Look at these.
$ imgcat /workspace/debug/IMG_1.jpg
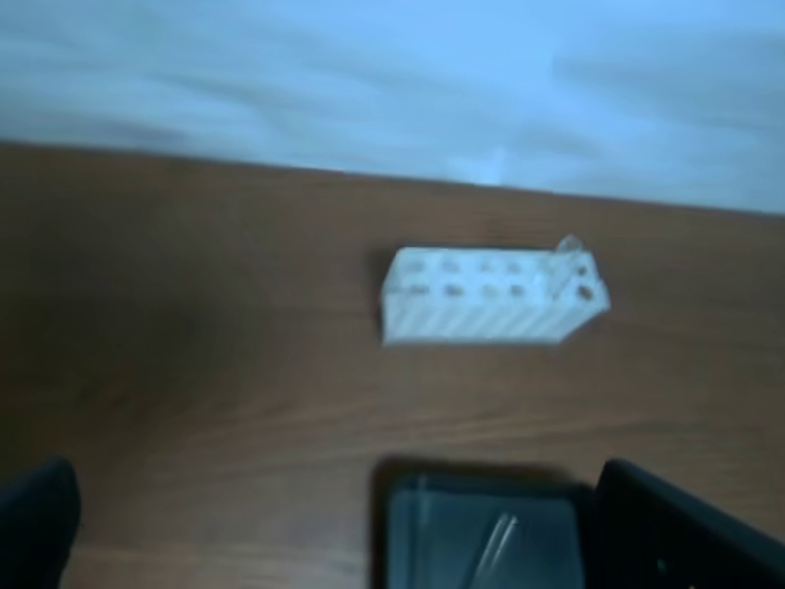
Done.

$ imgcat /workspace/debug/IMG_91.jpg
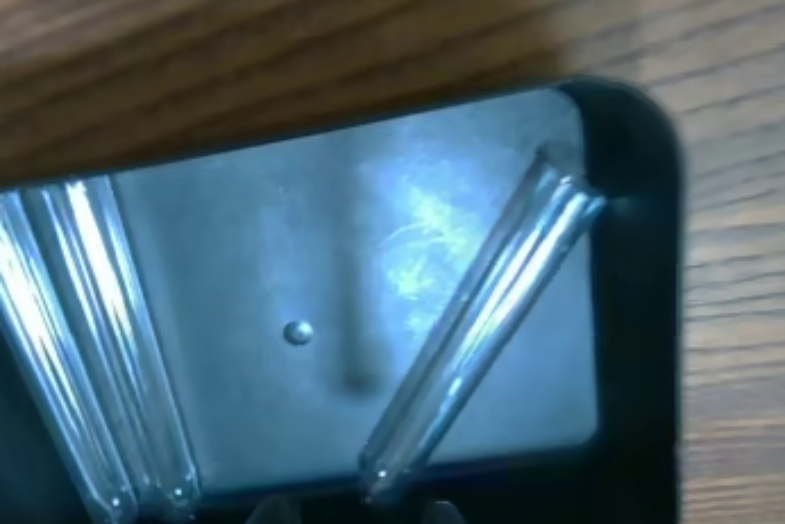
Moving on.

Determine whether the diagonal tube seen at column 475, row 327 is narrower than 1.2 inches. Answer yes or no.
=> Yes
